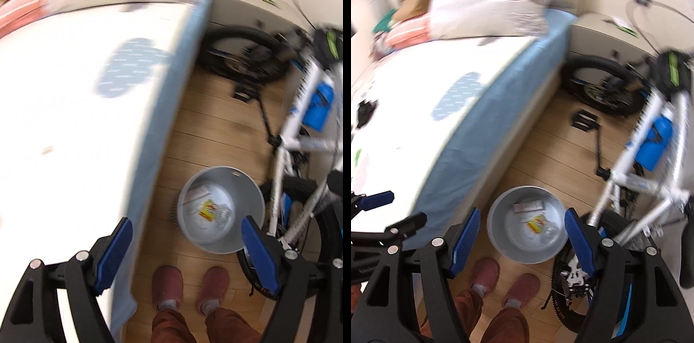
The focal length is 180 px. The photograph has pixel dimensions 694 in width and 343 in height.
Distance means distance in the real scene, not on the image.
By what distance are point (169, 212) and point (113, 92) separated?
1.755ft

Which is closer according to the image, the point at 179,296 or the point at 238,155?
the point at 179,296

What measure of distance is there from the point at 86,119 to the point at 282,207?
1.842 feet

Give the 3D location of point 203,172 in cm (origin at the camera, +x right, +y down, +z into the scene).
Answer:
(8.2, 0.2, 45.1)

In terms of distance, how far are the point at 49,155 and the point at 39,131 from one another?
56mm

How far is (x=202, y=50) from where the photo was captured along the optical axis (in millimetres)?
680

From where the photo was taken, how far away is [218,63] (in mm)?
729

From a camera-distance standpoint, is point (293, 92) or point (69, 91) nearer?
point (69, 91)

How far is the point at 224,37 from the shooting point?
53.7 cm

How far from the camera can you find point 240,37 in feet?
1.618

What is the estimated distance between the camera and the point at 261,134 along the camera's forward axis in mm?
781

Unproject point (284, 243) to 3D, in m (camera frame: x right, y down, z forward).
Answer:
(0.306, 0.201, 0.391)

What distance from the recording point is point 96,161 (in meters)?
0.212

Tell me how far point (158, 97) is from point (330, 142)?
43.4 centimetres

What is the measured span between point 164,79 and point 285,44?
0.529 meters

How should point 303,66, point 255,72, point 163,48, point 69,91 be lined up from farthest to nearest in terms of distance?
point 255,72
point 303,66
point 163,48
point 69,91

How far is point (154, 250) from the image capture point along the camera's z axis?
25.62 inches

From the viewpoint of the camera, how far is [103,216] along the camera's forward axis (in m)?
0.195

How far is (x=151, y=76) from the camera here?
0.246 m

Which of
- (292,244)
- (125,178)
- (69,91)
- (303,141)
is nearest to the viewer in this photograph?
(125,178)

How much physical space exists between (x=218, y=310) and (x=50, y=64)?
0.838 metres

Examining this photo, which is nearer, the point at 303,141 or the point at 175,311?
the point at 303,141

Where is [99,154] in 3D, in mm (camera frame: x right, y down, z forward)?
(-91, -21, 214)
